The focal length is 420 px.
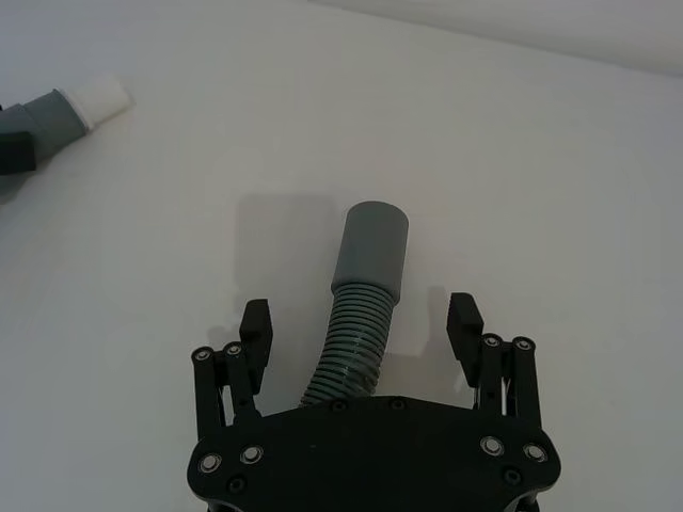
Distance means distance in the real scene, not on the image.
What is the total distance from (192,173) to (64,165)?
0.07m

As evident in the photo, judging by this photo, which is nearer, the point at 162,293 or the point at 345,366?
the point at 345,366

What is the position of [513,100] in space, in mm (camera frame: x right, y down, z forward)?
(104, -95, 255)

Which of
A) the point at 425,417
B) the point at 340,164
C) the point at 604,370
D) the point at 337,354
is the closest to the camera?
the point at 425,417

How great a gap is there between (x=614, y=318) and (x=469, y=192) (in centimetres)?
9.1

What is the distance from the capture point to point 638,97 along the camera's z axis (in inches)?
10.08

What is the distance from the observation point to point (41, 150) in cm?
22.1

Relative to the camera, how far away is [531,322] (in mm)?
191

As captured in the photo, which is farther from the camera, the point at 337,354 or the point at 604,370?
the point at 604,370

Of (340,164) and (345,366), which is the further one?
(340,164)

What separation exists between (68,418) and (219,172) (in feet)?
0.44

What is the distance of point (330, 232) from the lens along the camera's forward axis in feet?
0.70

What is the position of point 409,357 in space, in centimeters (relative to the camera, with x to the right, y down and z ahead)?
(2.9, 4.4, 18.3)

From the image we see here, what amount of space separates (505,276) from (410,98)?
0.12 m

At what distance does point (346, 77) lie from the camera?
26.4cm

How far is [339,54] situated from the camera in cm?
27.4

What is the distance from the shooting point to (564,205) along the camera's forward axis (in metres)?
0.22

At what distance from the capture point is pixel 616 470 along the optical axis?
0.538 feet

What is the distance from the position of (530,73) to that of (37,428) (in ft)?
1.06

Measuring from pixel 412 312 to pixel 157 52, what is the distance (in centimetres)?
23.5

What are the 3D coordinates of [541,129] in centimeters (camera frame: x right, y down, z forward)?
(11.6, -7.4, 24.4)

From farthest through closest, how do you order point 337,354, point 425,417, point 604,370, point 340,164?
point 340,164
point 604,370
point 337,354
point 425,417

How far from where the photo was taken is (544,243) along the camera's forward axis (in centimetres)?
20.9
